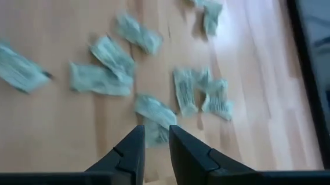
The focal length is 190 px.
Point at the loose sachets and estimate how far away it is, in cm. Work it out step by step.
Location: (112, 55)
Edge pixels: (98, 41), (133, 77)
Span in the image = sqrt((133 - 98)**2 + (77 - 41)**2) = 50 px
Physical span ~ 5.0 cm
Depth = focal length * physical span / span in the image = 190 * 5.0 / 50 = 19.0 cm
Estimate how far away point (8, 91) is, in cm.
15.0
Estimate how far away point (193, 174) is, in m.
0.071
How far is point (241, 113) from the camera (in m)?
0.267
